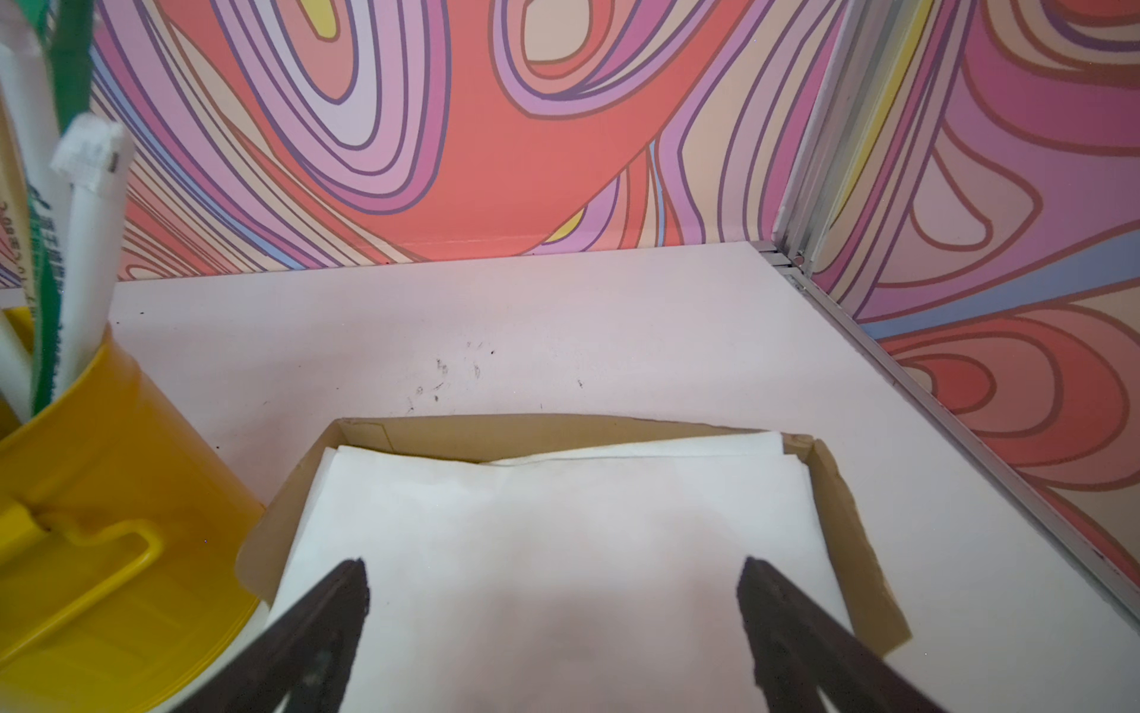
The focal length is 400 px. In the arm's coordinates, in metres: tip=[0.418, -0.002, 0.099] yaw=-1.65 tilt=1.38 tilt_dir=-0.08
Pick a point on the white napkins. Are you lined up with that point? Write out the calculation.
White napkins: at (556, 512)
Going straight down, the gripper lands at: (553, 665)
Error right in the image ~ 0.001 m
Error up in the image ~ 0.047 m
Image right, in the arm's axes = (cos(yaw), sin(yaw)) = (cos(-1.65), sin(-1.65)) = (-0.079, -0.997)
Image up, in the arm's axes = (-sin(yaw), cos(yaw)) = (0.997, -0.079)
Move = error right * image right + error up * image up = 0.001 * (-0.079, -0.997) + 0.047 * (0.997, -0.079) = (0.047, -0.005) m
Goal = tip + move = (0.418, -0.002) + (0.047, -0.005) = (0.465, -0.007) m
Distance to move = sqrt(0.047**2 + (-0.005)**2) = 0.047 m
Lined up (within 0.02 m)? 0.047 >= 0.02, so no
